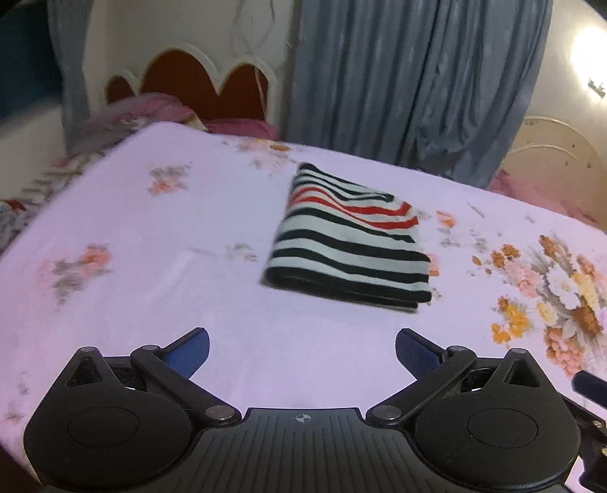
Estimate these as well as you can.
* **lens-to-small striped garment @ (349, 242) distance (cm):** 39.2
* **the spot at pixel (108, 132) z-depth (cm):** 102.1
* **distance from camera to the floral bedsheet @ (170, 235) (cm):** 37.8
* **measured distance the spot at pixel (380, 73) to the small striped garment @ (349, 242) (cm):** 139.2
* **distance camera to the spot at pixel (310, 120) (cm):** 151.1
